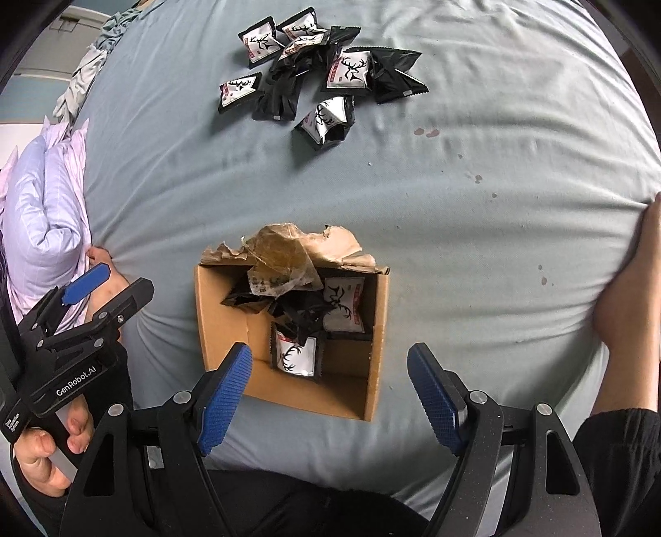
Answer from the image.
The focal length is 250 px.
Between the spot at <247, 440> and the spot at <390, 268>, the one more in the foreground is the spot at <390, 268>.
Looking through the camera, the spot at <339, 245> is about 7.7 inches away.
The distance from the camera to the spot at <205, 428> is 2.6 inches.
In camera coordinates, the spot at <149, 241> has a depth of 13.5 inches.
The vector from the spot at <505, 295> to the spot at <390, 268> has a length of 5.0 inches.
The spot at <505, 295> lies at roughly 8.5 inches from the camera.
